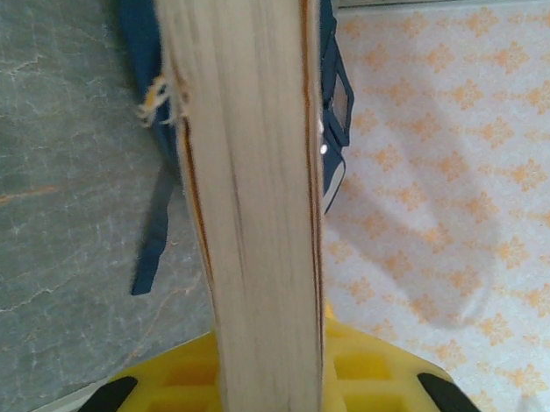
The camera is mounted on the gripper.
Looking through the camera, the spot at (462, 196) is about 65.2 cm away.
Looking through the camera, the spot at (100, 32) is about 28.1 cm away.
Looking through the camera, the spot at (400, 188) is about 70.0 cm away.
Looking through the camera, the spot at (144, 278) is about 37.2 cm away.
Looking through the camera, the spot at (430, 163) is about 68.0 cm away.
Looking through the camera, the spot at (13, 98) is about 23.4 cm away.
